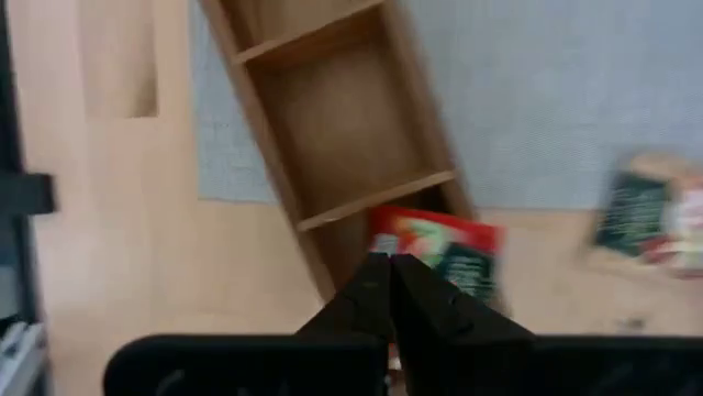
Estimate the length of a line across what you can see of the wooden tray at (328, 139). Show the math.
True size ≈ 7.7 cm
Edges: (261, 151), (428, 85)
Apparent size = √((428 − 261)² + (151 − 85)²) = 180 px
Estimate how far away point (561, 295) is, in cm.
20.1
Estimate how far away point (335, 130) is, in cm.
19.8
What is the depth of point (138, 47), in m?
0.206
